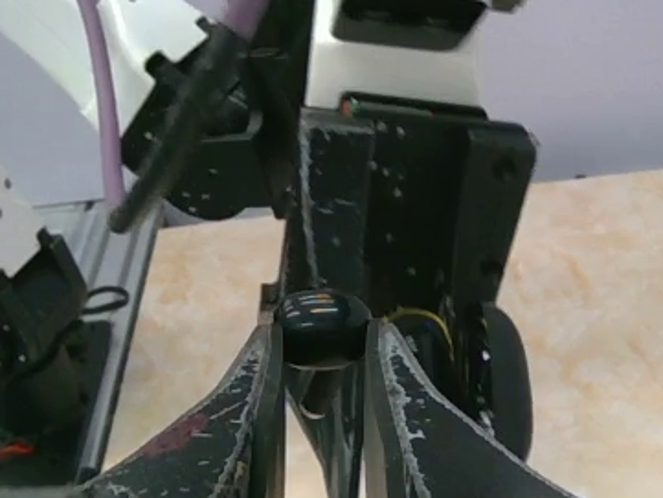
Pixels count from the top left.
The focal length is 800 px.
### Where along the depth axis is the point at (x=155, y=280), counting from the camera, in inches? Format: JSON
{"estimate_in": 28.8}

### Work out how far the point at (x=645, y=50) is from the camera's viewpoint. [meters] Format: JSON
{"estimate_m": 0.787}

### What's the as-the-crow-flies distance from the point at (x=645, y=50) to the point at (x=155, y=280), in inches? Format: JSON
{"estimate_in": 21.0}

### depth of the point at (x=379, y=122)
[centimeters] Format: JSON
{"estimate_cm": 24.7}

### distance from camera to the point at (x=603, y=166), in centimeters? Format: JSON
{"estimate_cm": 86.3}

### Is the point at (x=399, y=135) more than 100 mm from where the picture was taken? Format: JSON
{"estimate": true}

